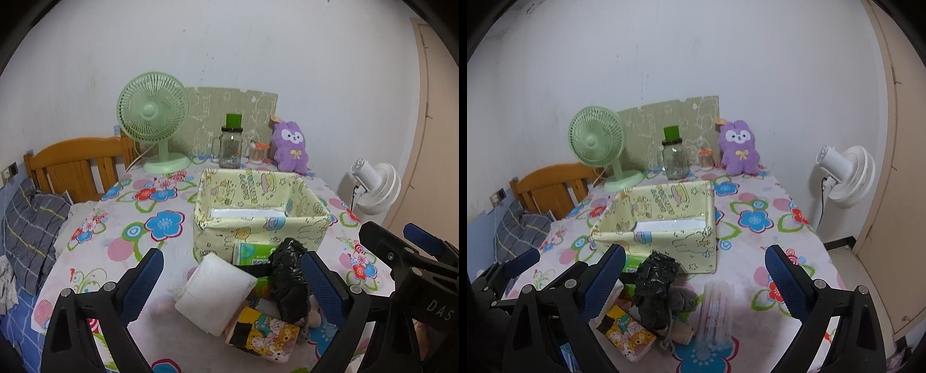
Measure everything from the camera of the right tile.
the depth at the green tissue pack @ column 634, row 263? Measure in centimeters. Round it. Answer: about 23 cm
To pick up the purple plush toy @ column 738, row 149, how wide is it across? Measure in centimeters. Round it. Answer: about 12 cm
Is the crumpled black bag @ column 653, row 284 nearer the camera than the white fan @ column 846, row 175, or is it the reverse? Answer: the crumpled black bag
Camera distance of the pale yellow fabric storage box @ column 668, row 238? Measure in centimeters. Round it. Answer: about 23 cm
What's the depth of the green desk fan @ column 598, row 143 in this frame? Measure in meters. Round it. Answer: about 0.47 m
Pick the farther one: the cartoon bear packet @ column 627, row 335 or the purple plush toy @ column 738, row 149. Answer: the purple plush toy
